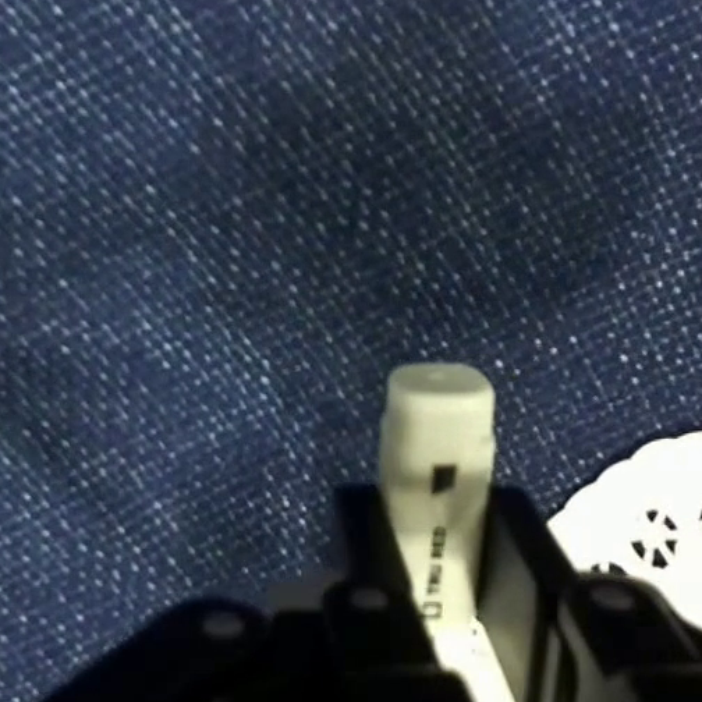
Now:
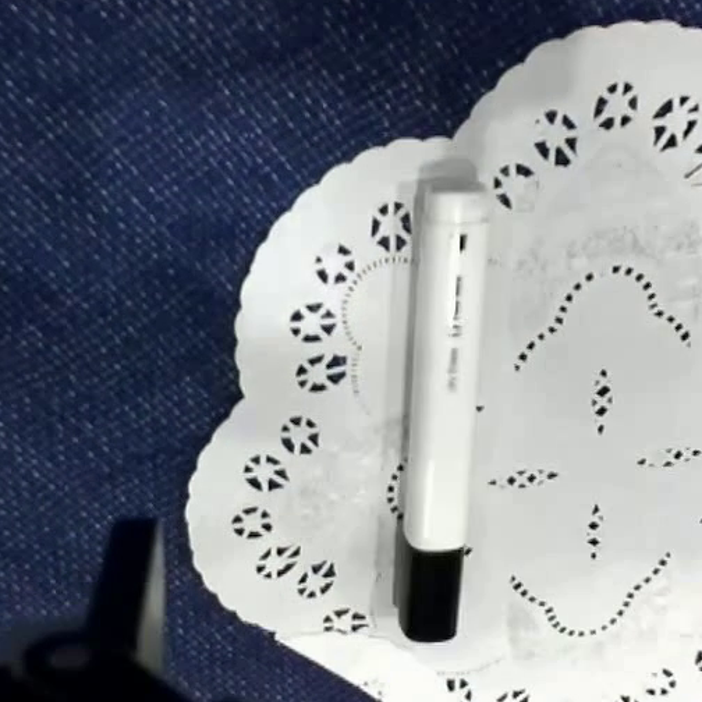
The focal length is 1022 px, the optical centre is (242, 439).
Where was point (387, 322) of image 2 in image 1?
out of view
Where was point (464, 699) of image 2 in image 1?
out of view
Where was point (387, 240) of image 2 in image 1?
hidden
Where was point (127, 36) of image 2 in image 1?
[189, 390]
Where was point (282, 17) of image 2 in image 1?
[366, 387]
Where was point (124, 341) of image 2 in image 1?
out of view
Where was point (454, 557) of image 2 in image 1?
out of view
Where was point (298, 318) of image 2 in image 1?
hidden
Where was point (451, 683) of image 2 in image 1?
out of view
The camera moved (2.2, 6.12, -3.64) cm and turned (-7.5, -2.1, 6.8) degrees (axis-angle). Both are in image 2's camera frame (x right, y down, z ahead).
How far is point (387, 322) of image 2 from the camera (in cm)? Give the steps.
Same point in image 1: out of view, so can't triangulate
Depth ≈ 29.6 cm
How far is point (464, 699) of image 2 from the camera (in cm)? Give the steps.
Same point in image 1: out of view, so can't triangulate
Depth ≈ 37.2 cm
